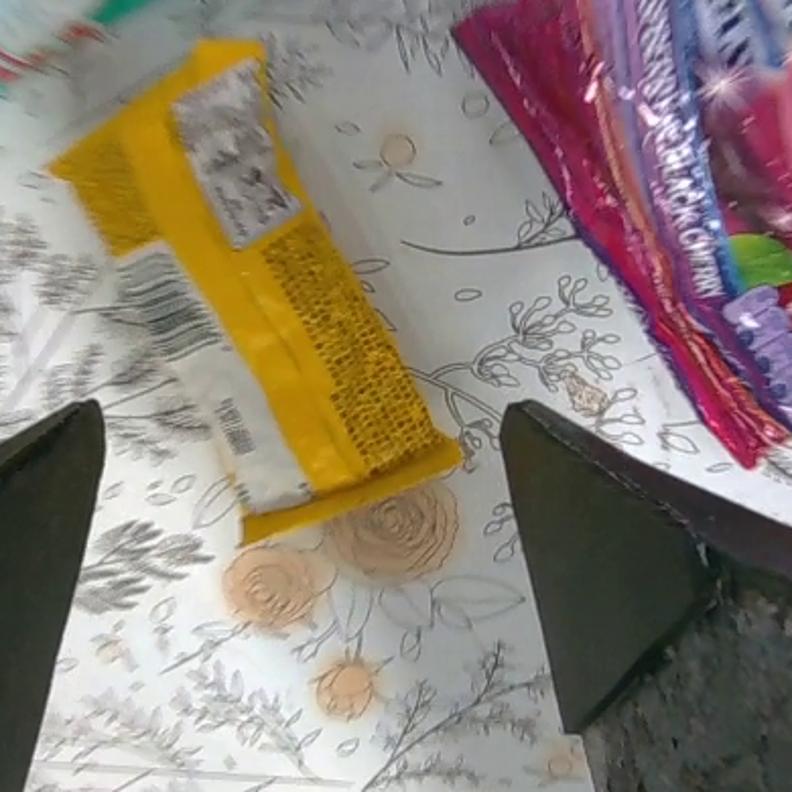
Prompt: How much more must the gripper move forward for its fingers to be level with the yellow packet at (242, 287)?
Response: 5 cm

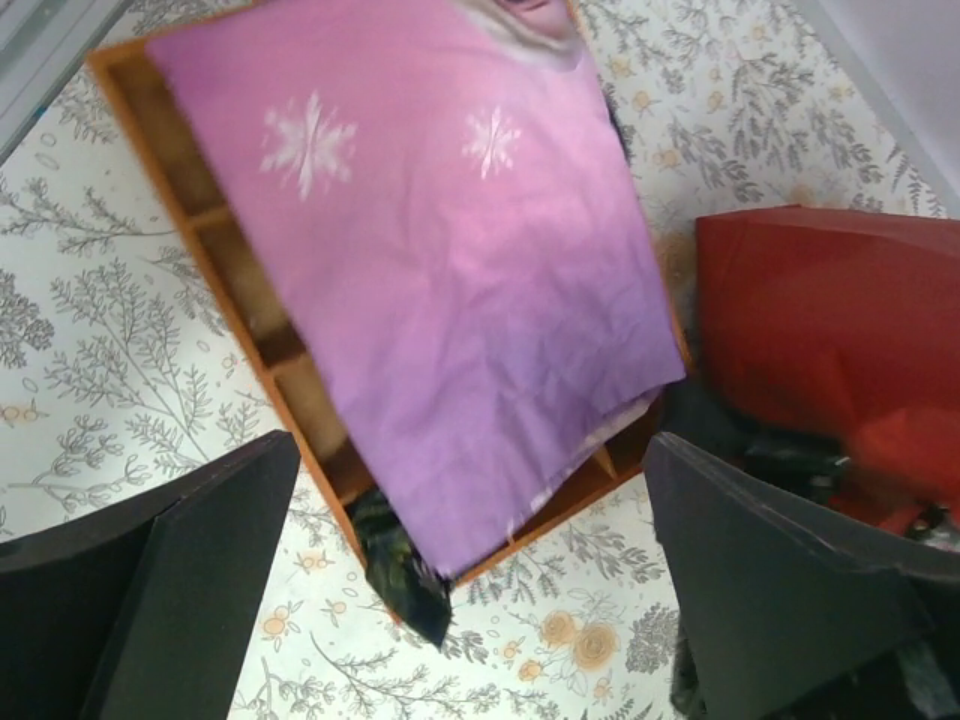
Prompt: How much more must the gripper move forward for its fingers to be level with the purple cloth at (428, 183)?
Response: 16 cm

